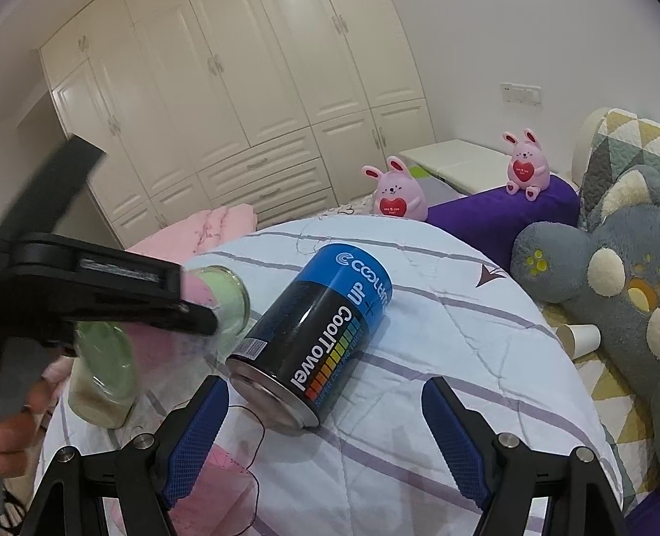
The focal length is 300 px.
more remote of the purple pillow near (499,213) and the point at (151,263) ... the purple pillow near (499,213)
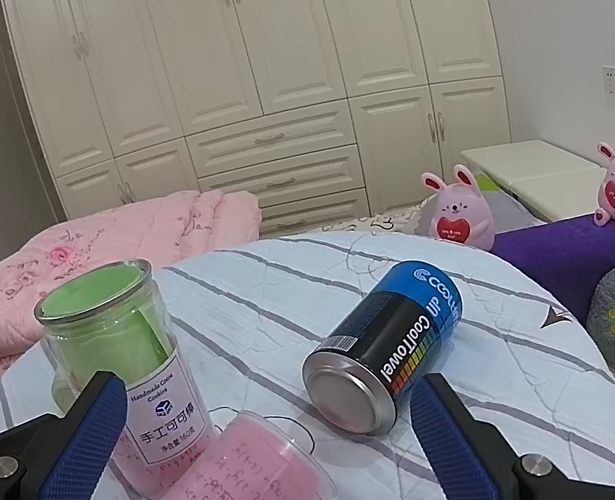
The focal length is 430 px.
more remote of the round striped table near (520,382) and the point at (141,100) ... the point at (141,100)
